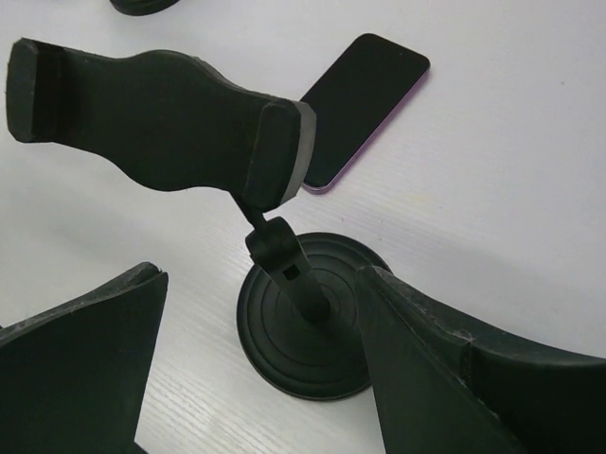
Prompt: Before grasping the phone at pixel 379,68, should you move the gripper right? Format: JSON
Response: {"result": true}

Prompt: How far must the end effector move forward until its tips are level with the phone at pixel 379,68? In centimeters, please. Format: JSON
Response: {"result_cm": 23.4}

